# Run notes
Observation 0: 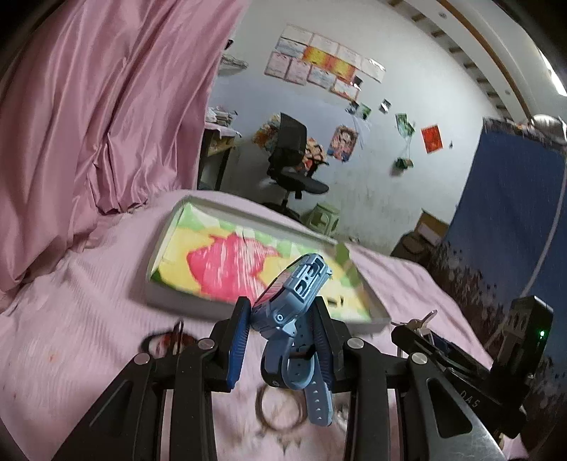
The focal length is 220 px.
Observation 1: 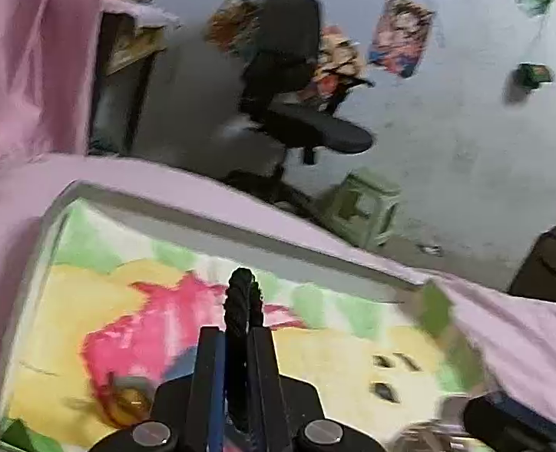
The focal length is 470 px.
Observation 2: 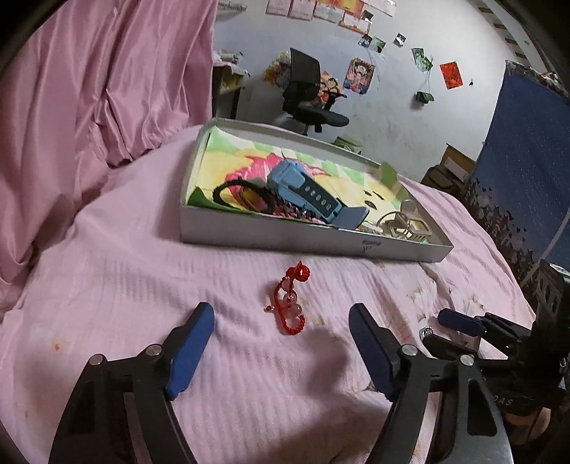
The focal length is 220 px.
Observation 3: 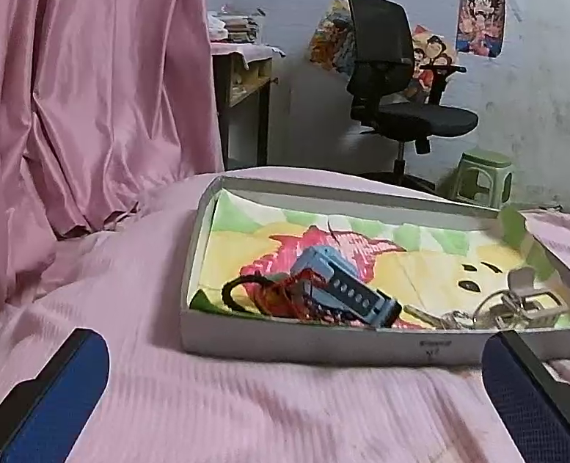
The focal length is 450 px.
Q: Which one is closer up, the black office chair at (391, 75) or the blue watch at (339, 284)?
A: blue watch
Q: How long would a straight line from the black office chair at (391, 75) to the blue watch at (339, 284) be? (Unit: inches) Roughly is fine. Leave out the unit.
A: 65
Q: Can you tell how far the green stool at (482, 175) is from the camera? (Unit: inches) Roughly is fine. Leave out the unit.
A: 79
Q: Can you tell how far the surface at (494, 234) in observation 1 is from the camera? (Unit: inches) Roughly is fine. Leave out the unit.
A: 99
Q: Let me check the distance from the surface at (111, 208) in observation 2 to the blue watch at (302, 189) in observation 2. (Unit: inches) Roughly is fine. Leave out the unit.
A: 7
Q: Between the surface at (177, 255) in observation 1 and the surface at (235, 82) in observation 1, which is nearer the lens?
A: surface at (177, 255) in observation 1
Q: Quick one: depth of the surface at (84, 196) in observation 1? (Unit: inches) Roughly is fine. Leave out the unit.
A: 13
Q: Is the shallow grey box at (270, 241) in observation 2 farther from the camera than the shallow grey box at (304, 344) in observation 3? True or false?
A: false
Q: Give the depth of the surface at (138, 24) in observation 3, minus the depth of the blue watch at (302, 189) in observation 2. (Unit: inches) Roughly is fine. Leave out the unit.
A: 30
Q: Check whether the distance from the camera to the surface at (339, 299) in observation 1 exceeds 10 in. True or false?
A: true
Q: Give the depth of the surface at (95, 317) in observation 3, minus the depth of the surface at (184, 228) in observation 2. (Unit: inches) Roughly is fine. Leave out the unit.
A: 6
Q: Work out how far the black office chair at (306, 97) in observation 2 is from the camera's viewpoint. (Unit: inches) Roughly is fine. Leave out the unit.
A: 57
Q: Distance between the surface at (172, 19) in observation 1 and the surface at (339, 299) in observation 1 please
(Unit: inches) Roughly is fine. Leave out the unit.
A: 60
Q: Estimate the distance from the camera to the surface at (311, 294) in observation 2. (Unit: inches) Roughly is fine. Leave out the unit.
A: 6
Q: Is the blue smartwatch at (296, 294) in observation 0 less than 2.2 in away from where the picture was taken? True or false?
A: false
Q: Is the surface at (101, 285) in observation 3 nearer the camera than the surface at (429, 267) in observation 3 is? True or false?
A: true
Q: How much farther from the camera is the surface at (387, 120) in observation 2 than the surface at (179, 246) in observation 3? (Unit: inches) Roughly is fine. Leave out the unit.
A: 55
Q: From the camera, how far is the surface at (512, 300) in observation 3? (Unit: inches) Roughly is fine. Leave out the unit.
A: 13
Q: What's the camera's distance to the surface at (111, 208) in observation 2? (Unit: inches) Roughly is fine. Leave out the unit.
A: 6
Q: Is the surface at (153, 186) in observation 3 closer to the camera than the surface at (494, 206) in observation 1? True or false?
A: true
